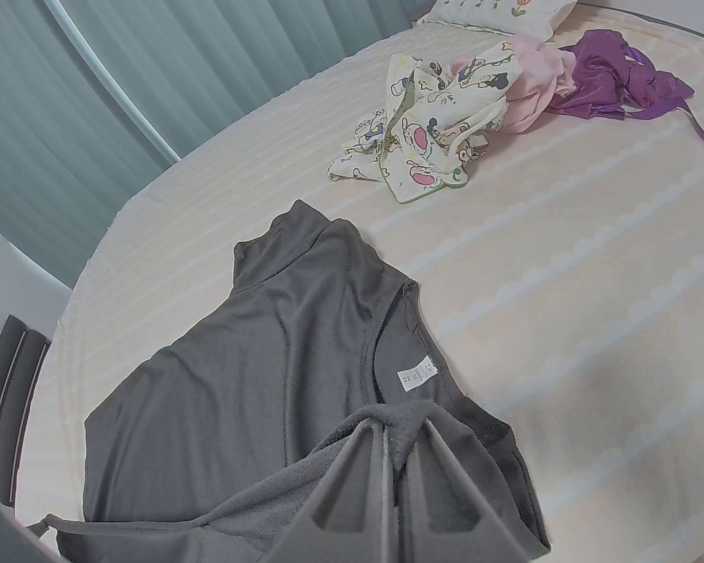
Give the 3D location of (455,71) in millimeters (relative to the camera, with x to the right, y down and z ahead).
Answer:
(155, -329, 379)

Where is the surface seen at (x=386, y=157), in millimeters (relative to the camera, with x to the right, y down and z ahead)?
(47, -174, 393)

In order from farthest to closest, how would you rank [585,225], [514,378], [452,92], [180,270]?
[180,270] > [452,92] > [585,225] > [514,378]

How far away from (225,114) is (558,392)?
173.7 centimetres

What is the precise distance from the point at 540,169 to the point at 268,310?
1.198ft

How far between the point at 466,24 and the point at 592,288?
981 millimetres

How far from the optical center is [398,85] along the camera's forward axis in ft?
1.248

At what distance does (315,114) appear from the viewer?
28.03 inches

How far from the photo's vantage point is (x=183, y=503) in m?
0.248

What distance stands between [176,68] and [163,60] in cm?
7.7

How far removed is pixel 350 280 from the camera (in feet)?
0.998

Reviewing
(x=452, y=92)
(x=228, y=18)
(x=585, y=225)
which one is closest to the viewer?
(x=585, y=225)

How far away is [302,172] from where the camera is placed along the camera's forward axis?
1.731 ft

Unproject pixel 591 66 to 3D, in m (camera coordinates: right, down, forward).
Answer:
(0.320, -0.293, 0.262)

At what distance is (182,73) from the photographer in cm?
116.3

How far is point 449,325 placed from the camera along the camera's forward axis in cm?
24.7

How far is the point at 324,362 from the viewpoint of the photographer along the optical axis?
279 millimetres

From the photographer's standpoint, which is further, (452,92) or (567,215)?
(452,92)

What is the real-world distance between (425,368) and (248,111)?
1625 millimetres

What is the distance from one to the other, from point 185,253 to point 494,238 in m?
0.562

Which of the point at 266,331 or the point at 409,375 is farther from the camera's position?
the point at 266,331

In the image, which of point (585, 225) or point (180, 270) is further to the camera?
point (180, 270)

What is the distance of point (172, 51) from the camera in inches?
42.11
